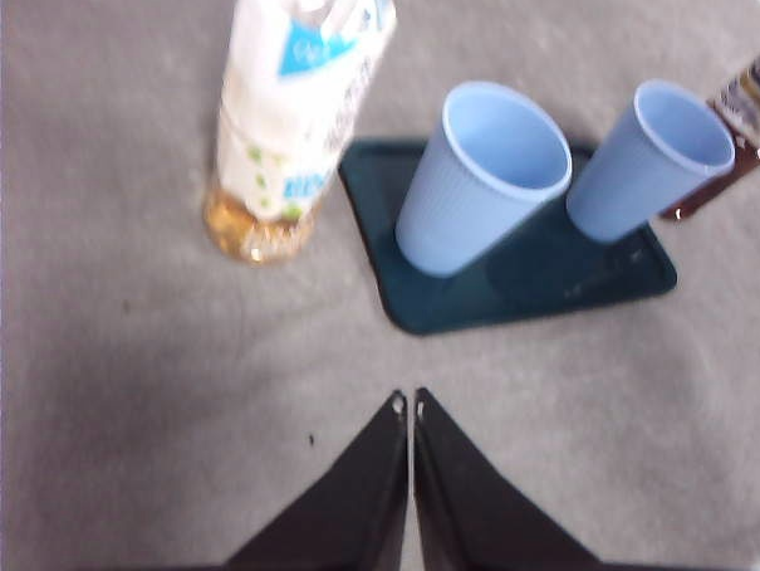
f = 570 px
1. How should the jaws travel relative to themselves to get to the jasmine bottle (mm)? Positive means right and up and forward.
-51, +50, +150
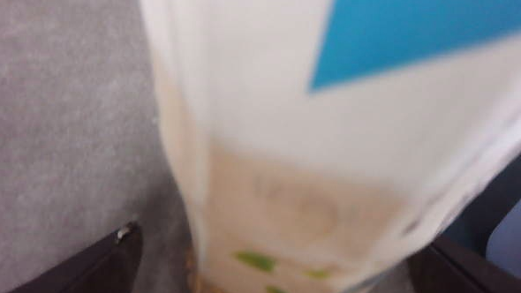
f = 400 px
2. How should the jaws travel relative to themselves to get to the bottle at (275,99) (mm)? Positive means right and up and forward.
-1, +57, -55
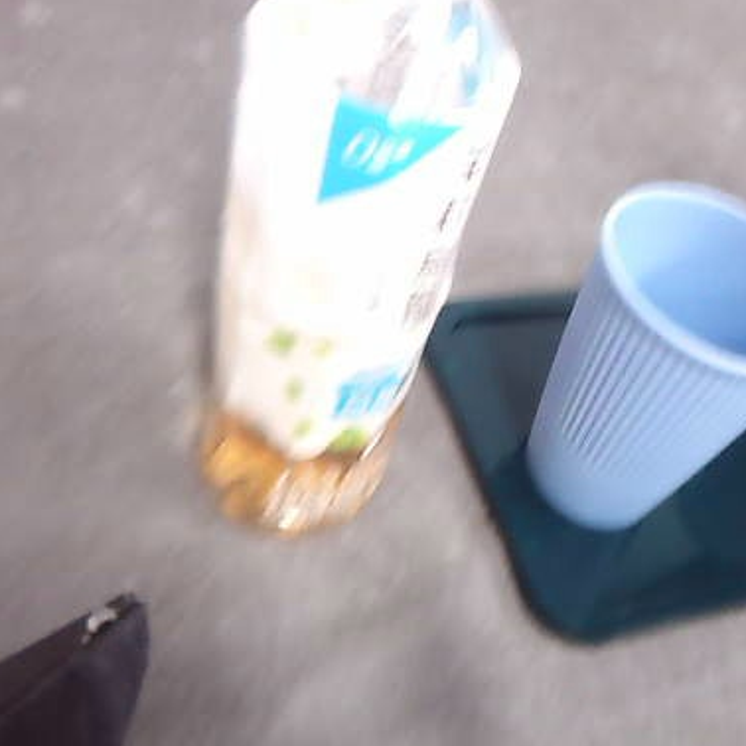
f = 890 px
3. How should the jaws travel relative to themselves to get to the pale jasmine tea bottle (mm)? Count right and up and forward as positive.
-29, +37, +103
